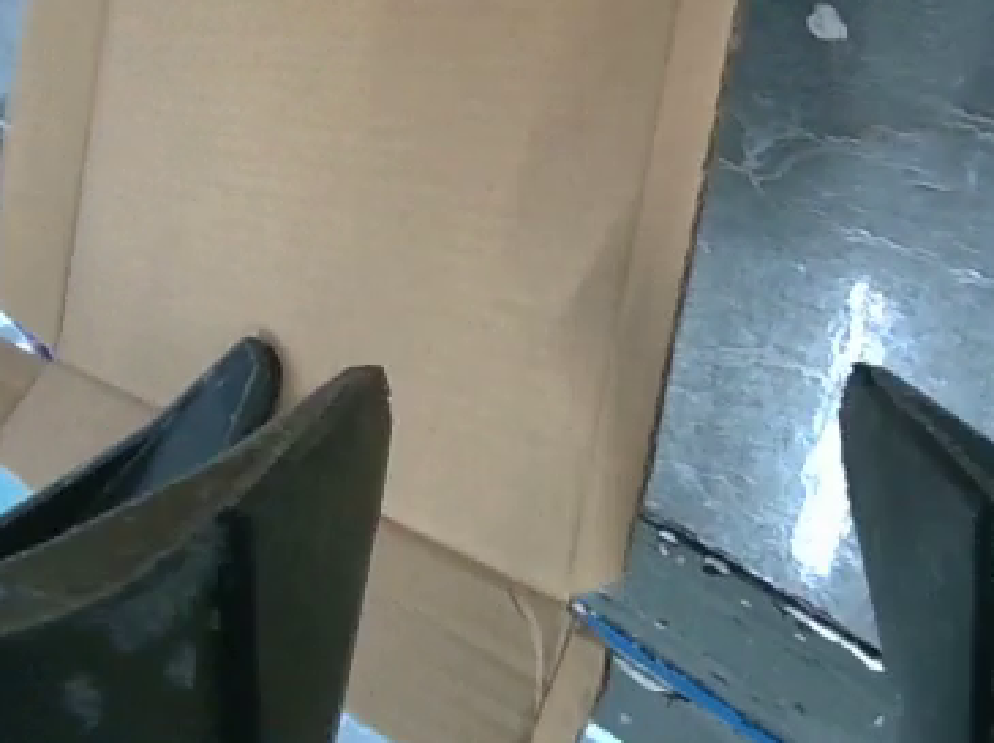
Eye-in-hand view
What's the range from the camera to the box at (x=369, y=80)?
20.5cm.
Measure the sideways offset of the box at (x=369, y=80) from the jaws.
Left by 4.6cm.
